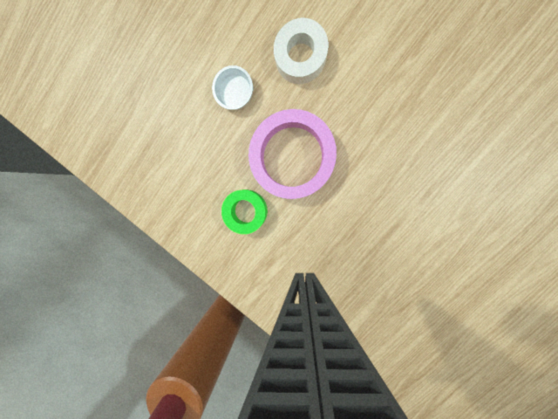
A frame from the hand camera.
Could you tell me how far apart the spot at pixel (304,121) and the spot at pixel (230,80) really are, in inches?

~4 inches.

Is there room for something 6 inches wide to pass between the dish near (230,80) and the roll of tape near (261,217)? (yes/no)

No.

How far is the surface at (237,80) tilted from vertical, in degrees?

~89°.

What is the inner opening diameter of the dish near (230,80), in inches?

~2 inches.

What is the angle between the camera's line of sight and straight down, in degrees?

~9°.

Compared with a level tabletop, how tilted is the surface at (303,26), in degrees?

~0°.

